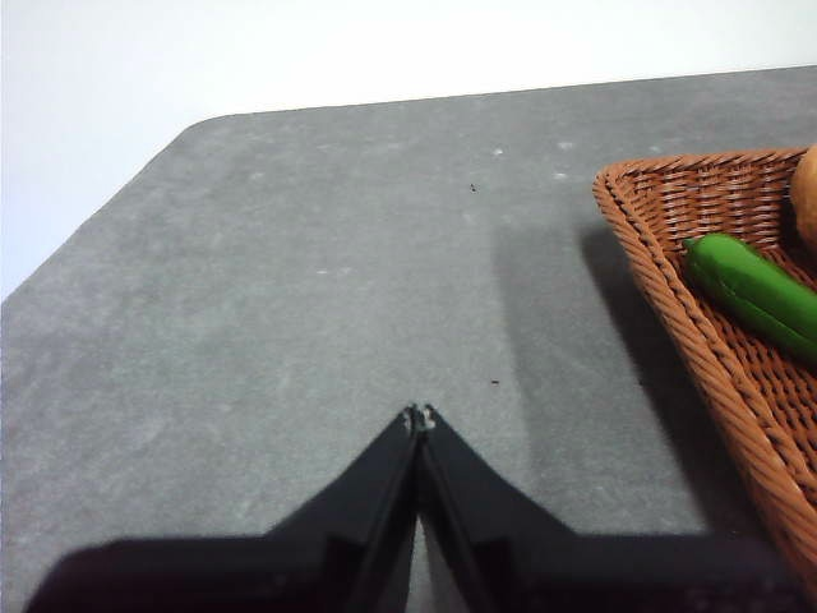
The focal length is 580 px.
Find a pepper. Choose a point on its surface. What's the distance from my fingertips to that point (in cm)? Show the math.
Where the fingertips would meet: at (422, 446), depth ≈ 12.3 cm
Pepper: at (752, 293), depth ≈ 29.0 cm
Ahead = object depth - fingertip depth = 29.0 - 12.3 = 16.7 cm
Right of the fingertips ≈ 16.5 cm
Down from the fingertips ≈ -3.7 cm
Total distance = √(ahead² + right² + down²) = √(16.7² + 16.5² + (-3.7)²) = 23.8 cm
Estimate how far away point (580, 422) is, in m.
0.276
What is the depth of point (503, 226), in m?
0.441
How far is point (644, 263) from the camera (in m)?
0.271
